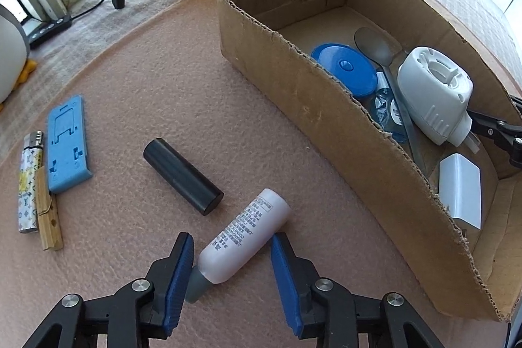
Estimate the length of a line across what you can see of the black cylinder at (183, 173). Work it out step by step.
Physical span ≈ 1.6 cm
Opposite edges: (172, 186), (192, 164)
Span in pixels = √((192 - 172)² + (186 - 164)²) = 30 px
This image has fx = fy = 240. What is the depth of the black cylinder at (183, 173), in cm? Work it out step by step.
Distance = focal length · physical span / span in pixels = 240 · 1.6 / 30 = 12.8 cm
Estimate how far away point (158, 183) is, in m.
0.142
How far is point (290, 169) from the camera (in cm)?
14.2
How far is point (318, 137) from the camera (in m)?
0.128
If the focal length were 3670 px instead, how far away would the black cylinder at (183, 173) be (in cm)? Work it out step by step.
Distance = focal length · physical span / span in pixels = 3670 · 1.6 / 30 = 195.7 cm
